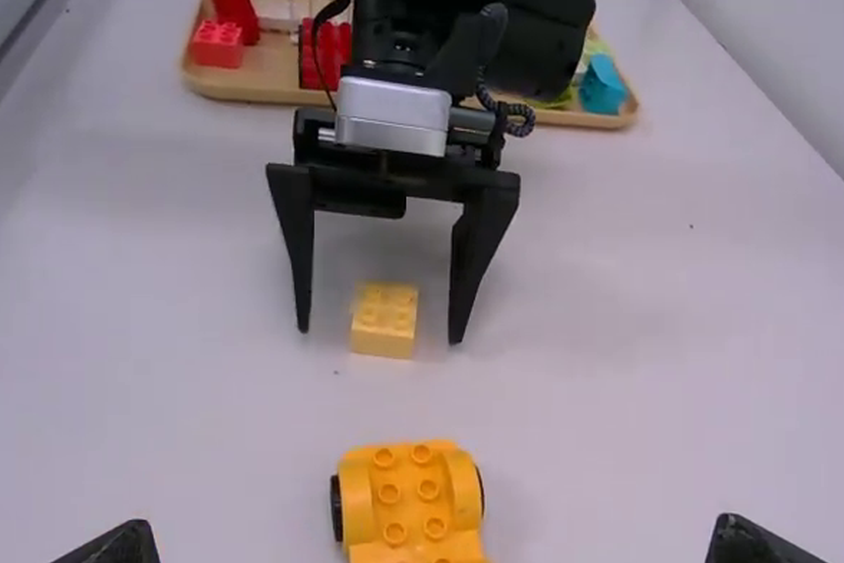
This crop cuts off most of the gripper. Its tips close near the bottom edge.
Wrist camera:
Input: Determine the left-right offset of the block @ (382, 329) from the fingertips. Answer in cm.
Output: 2.6 cm to the left to line up with the block @ (382, 329).
Input: What advance is still needed to bring the fingertips level with the block @ (382, 329) in cm?
Output: 19.3 cm from the fingertips.
